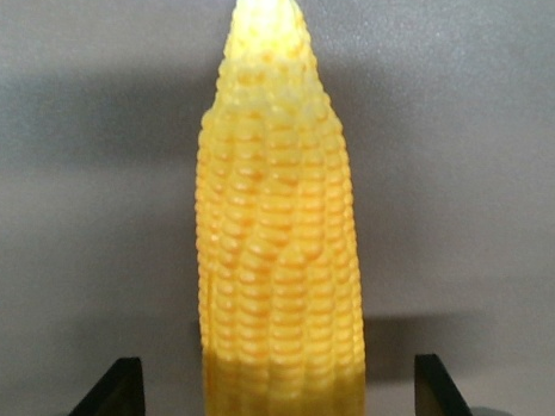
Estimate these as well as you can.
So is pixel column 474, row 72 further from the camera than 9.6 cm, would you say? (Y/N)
Y
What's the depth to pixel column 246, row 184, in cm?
Maybe 11 cm.
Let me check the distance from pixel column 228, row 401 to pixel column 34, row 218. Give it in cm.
It's about 9 cm.
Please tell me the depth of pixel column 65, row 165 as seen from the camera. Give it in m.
That's 0.15 m.
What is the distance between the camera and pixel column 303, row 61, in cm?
Roughly 12 cm from the viewpoint.
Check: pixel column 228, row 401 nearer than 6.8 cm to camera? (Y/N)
N
